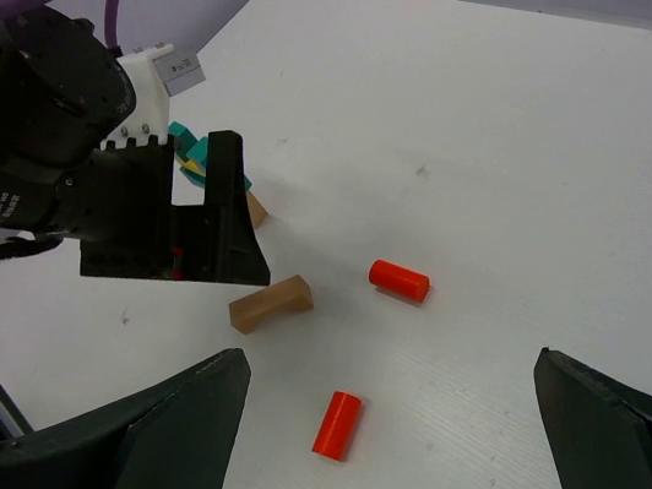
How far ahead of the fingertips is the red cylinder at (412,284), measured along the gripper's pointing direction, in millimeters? About 191 millimeters, forward only.
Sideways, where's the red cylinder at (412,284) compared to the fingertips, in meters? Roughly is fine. 0.02 meters to the right.
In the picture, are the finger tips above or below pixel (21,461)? The finger tips appear above pixel (21,461) in the picture.
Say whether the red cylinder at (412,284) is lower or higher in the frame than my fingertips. In the frame, the red cylinder at (412,284) appears higher than the fingertips.
